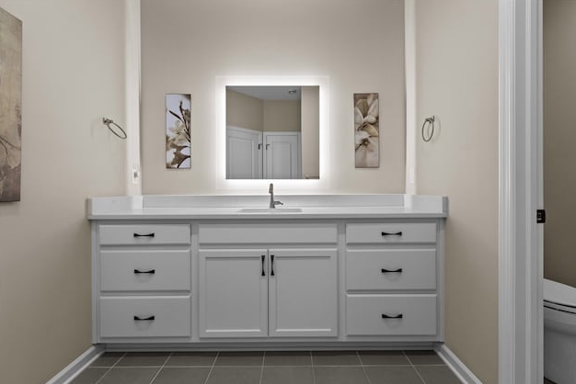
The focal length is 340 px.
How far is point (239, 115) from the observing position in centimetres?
255

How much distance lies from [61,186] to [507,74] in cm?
209

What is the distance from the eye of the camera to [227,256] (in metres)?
1.93

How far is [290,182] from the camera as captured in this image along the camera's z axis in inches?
101

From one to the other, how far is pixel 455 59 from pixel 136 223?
6.41ft

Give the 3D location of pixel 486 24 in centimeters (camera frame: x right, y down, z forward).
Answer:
(88, -75, 152)

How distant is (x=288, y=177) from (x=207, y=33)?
1216mm

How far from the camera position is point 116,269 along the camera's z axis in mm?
1916

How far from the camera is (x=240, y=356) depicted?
76.4 inches

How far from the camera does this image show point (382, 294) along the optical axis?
1.93 m

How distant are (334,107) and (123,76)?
4.94 ft

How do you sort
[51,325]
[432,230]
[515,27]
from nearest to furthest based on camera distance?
[515,27], [51,325], [432,230]

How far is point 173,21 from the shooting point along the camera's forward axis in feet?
8.19

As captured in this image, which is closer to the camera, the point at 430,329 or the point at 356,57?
the point at 430,329

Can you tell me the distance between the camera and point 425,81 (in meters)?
2.21

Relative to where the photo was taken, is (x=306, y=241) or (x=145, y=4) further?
(x=145, y=4)

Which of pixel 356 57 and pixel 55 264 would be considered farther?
pixel 356 57

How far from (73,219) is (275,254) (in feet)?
3.58

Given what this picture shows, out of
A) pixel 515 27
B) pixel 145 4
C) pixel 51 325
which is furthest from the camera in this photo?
pixel 145 4

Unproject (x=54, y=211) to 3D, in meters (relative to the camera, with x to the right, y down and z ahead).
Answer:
(-1.14, 0.10, 1.66)

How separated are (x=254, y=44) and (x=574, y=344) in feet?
8.38

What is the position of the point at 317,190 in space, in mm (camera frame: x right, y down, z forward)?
(224, -10, 2554)

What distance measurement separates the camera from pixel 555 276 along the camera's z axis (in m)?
2.25
